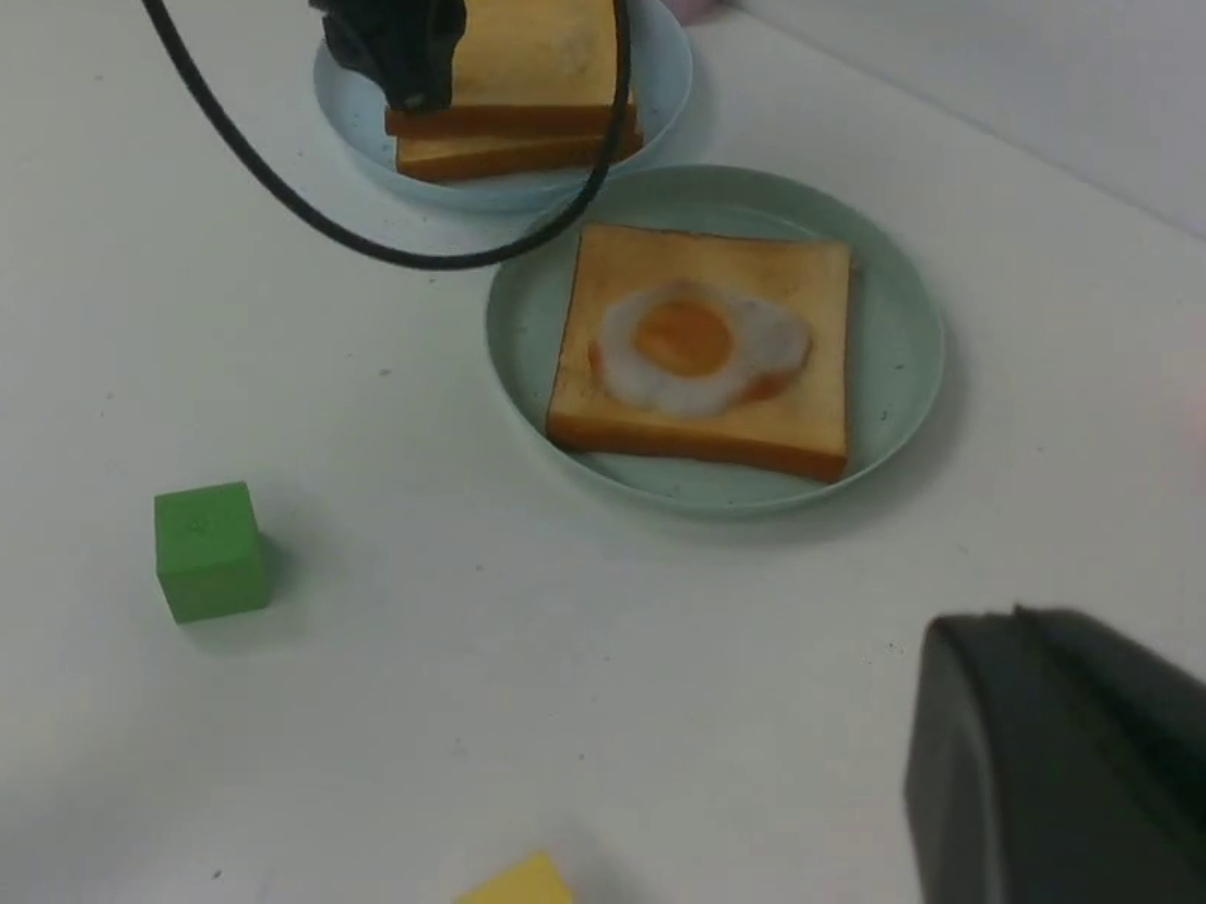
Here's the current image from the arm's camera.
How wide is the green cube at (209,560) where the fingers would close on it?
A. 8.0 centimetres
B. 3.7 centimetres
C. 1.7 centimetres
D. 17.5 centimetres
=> B
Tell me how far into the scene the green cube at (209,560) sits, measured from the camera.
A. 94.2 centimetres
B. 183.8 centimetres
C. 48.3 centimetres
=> C
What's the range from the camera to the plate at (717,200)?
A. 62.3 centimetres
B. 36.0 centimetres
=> A
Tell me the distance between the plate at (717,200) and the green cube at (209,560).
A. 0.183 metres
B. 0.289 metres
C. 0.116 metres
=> B
